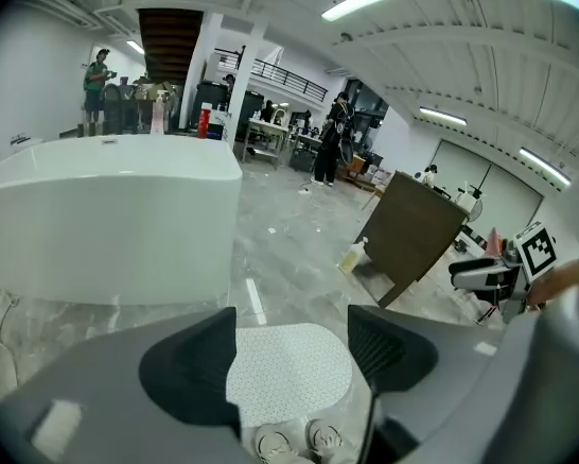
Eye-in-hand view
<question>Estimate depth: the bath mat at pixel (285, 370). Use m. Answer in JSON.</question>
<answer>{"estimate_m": 0.510}</answer>
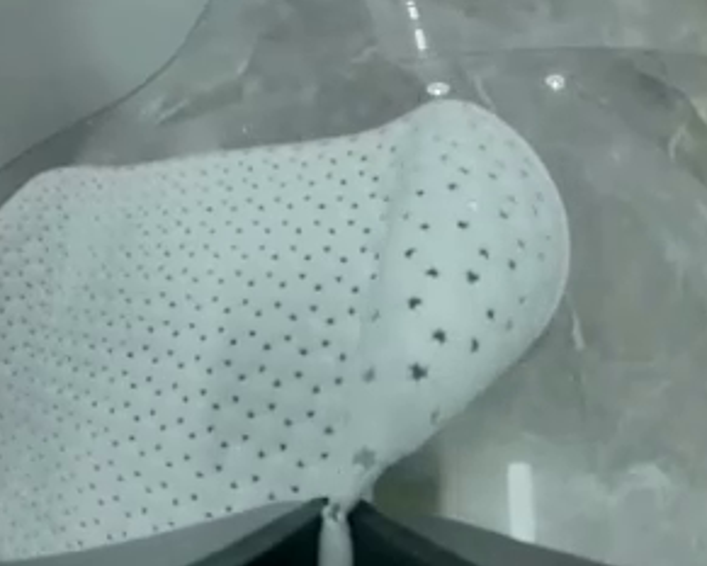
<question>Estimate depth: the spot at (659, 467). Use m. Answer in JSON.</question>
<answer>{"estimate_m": 0.133}</answer>
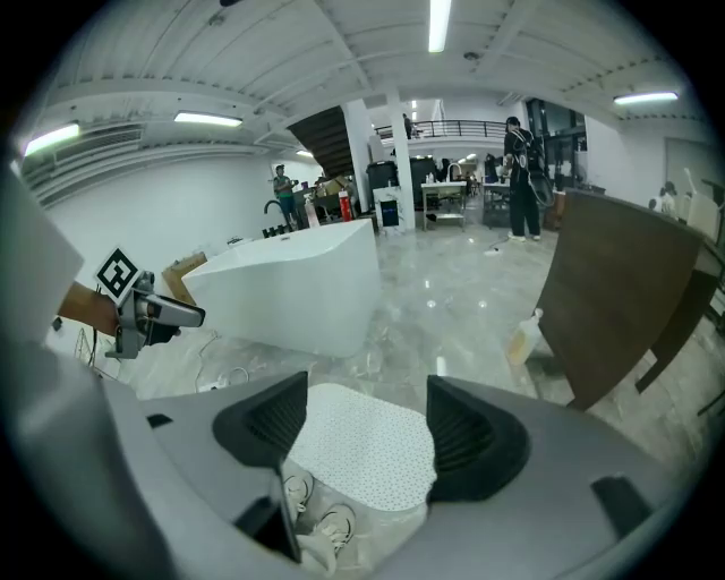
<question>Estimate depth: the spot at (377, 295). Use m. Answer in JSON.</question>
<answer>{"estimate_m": 1.254}</answer>
